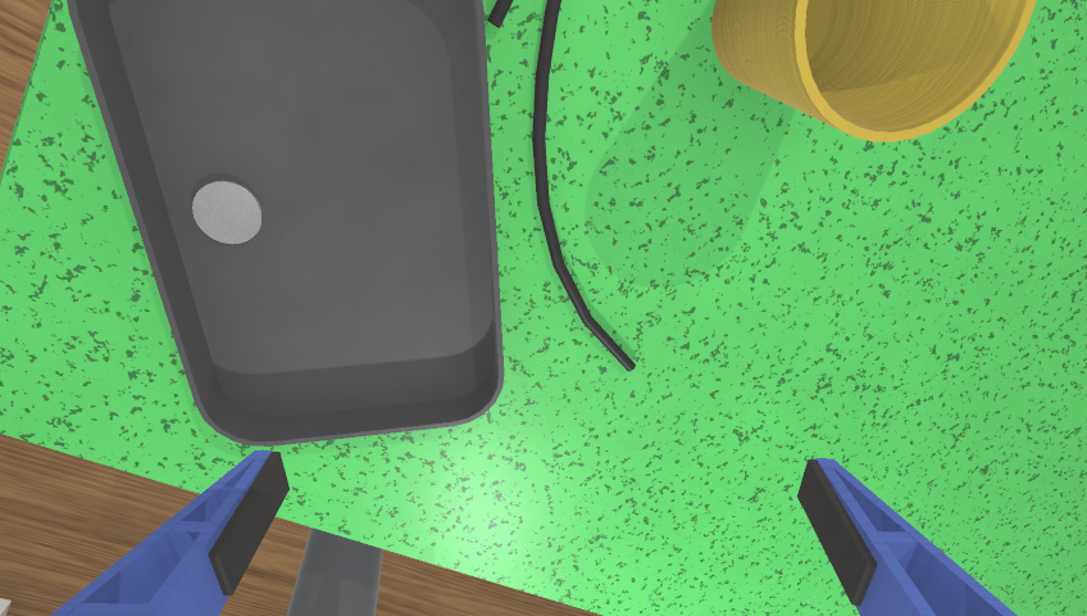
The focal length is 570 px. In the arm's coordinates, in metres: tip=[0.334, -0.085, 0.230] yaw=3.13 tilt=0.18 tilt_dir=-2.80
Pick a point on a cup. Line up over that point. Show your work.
Cup: pixel (871, 57)
Going straight down, the gripper lands at: (488, 237)
Offset right in the picture ≈ 0.141 m
Offset up in the picture ≈ 0.073 m
Picture right, in the arm's axes = (cos(yaw), sin(yaw)) = (cos(3.13), sin(3.13)) = (-1.000, 0.012)
Picture up, in the arm's axes = (-sin(yaw), cos(yaw)) = (-0.012, -1.000)
Move = offset right × picture right + offset up × picture up = 0.141 × (-1.000, 0.012) + 0.073 × (-0.012, -1.000) = (-0.142, -0.071) m
Goal = tip + move = (0.334, -0.085) + (-0.142, -0.071) = (0.192, -0.156) m
Length of the move = √((-0.142)² + (-0.071)²) = 0.159 m
Lined up before moving (within 0.02 m)? 0.159 ≥ 0.02, so no
